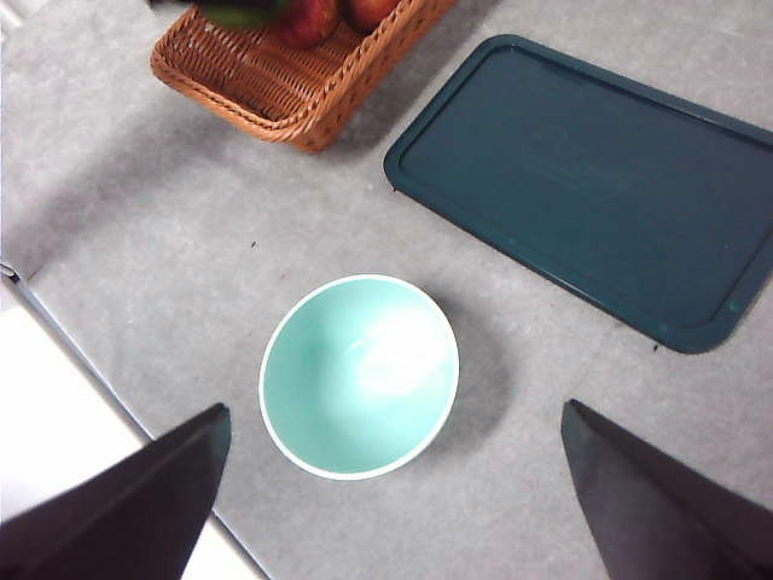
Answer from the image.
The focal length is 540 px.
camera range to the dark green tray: 36.3 cm
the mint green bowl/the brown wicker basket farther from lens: the brown wicker basket
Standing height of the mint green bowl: 5.6 cm
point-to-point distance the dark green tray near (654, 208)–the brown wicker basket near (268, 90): 34.0 cm
